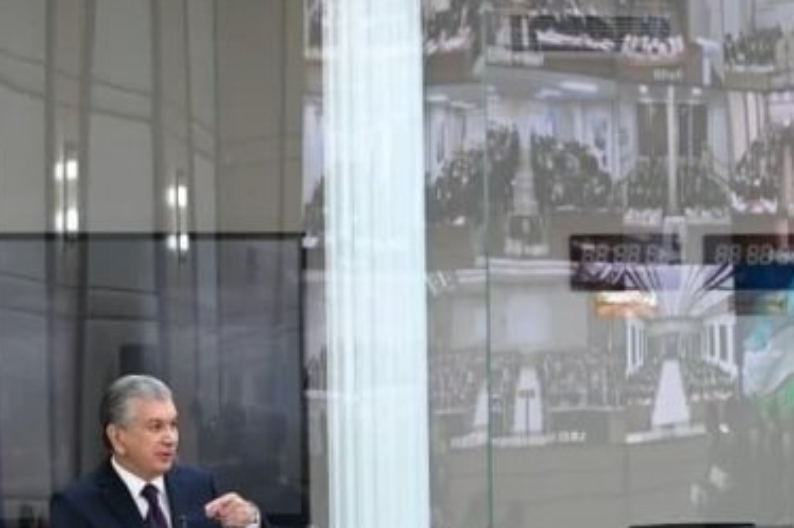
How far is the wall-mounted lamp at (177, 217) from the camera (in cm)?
973.4
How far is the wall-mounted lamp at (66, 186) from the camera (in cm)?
972.7
